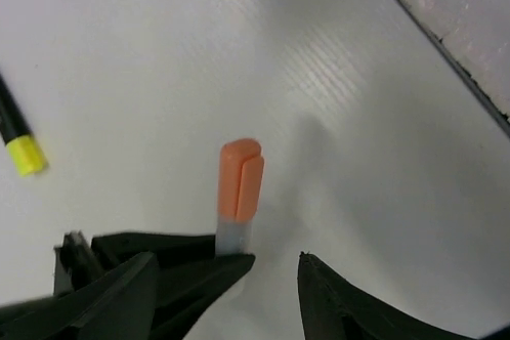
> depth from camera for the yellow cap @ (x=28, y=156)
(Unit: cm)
Measured from the camera, the yellow cap @ (x=28, y=156) is 37.1 centimetres away.
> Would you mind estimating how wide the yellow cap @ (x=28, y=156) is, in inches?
A gripper closing on the yellow cap @ (x=28, y=156) needs an opening of about 1.0 inches.
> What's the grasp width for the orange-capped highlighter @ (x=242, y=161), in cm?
The width across the orange-capped highlighter @ (x=242, y=161) works out to 2.2 centimetres.
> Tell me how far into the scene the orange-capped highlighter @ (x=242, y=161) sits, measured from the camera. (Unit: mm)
The camera sees the orange-capped highlighter @ (x=242, y=161) at a depth of 198 millimetres.
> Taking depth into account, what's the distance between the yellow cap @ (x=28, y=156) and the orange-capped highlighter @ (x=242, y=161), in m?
The vector from the yellow cap @ (x=28, y=156) to the orange-capped highlighter @ (x=242, y=161) has a length of 0.265 metres.
